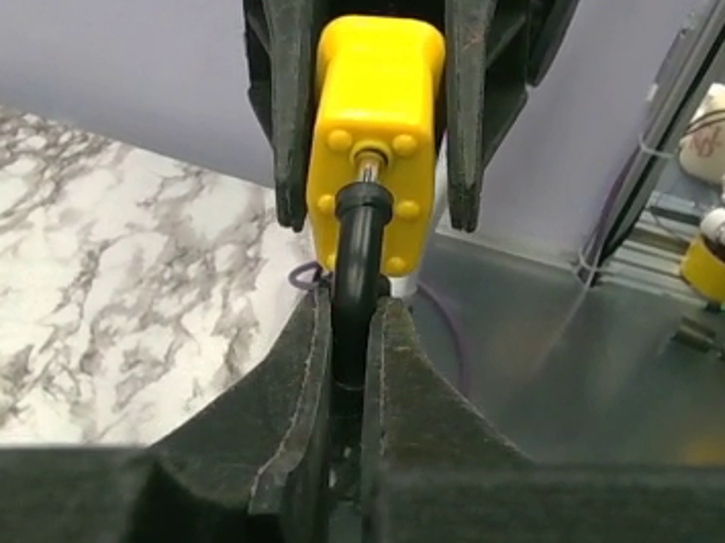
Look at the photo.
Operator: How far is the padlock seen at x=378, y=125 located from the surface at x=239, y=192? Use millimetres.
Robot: 763mm
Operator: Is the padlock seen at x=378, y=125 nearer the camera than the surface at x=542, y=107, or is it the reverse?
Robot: the padlock seen at x=378, y=125
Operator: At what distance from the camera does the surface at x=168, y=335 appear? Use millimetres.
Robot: 739mm
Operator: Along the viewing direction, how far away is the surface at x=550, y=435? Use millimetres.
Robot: 752mm
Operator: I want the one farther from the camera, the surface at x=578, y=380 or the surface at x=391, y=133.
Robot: the surface at x=578, y=380
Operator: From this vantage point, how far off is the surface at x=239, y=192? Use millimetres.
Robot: 896mm
